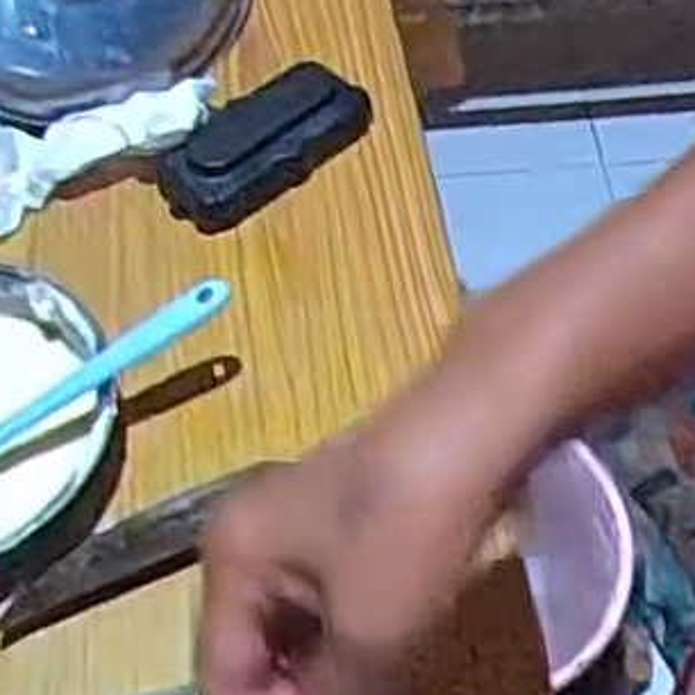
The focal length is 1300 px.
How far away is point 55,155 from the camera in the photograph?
61.2cm

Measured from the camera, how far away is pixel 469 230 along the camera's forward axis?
1652 millimetres

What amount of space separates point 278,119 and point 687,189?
0.292 metres

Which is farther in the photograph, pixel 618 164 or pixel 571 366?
pixel 618 164

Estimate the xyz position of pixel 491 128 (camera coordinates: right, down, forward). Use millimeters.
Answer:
(184, -278, 1629)

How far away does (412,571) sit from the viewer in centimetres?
33.9

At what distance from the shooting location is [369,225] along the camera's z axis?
607 mm

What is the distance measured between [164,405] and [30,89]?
184mm

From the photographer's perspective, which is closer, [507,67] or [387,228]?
[387,228]

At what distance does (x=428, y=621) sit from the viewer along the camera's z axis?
336 mm

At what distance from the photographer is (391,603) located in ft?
1.105

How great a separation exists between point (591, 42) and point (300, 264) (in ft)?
3.063

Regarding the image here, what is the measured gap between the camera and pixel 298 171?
608 millimetres

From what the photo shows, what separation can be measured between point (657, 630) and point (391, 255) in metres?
0.750

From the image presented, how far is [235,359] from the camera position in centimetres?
55.7

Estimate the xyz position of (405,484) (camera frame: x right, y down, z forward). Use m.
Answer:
(0.015, 0.036, 0.348)

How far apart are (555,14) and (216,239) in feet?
2.940

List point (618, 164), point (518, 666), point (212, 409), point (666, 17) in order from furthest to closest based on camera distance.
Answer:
1. point (618, 164)
2. point (666, 17)
3. point (212, 409)
4. point (518, 666)

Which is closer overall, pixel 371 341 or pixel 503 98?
pixel 371 341

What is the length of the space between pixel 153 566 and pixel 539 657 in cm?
14.6

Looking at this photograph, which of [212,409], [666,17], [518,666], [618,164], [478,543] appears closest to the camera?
[478,543]

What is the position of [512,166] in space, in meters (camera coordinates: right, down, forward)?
(0.207, -0.226, 1.609)

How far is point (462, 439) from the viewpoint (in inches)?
13.77
